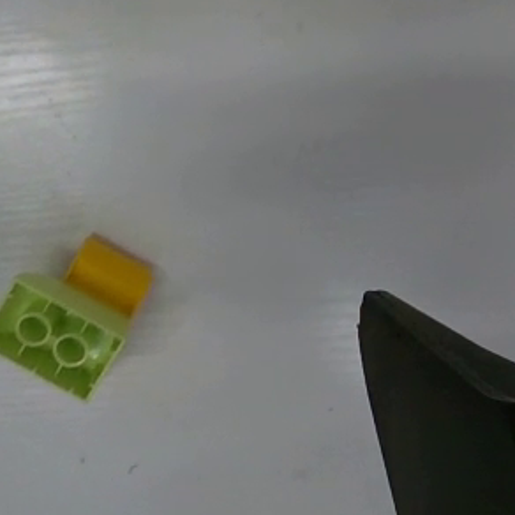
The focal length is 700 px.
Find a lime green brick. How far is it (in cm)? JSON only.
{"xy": [50, 327], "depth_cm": 25.8}
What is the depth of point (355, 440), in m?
0.312
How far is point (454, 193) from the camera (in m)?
0.285
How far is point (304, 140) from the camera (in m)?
0.280
